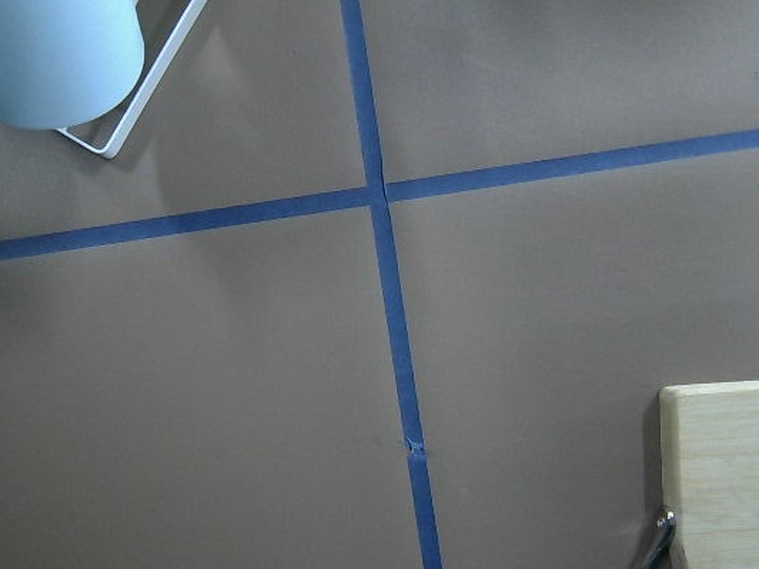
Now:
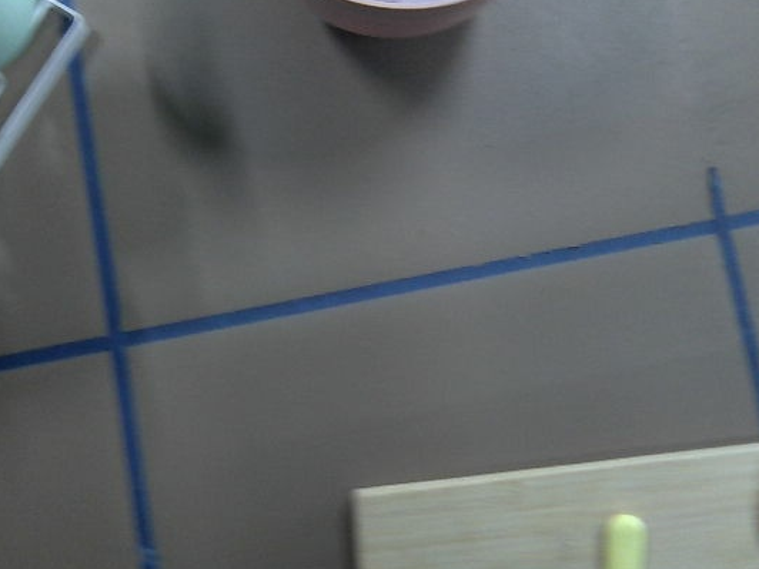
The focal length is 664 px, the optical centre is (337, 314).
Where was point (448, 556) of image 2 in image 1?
out of view
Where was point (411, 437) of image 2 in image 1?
[730, 325]
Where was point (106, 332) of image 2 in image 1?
[364, 183]
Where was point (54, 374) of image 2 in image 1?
[302, 231]
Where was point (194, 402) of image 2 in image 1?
[471, 273]
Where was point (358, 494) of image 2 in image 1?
[679, 391]
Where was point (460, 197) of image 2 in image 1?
out of view
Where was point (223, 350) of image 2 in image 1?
[507, 210]
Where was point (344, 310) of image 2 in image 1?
[656, 167]
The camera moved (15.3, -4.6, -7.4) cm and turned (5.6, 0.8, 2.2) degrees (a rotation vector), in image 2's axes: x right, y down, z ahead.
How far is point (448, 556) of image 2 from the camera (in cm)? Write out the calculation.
Same point in image 1: out of view, so can't triangulate
Estimated depth ≈ 39.9 cm
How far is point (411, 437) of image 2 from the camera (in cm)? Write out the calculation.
Same point in image 1: (730, 325)
Lens distortion: small
Without the rotation = (730, 325) rotated by (-5.6, -0.8, -2.2) degrees = (721, 375)
Parallax in x = 721 - 411 = 310 px
Pixels from centre = 721 - 337 = 384 px
Depth = (focal length * move right - pixels from centre * move ahead) / parallax = (664 * 15.3 - 384 * (-7.4)) / 310 = (10159.2 - (-2841.6)) / 310 = 13000.8 / 310 = 41.9 cm
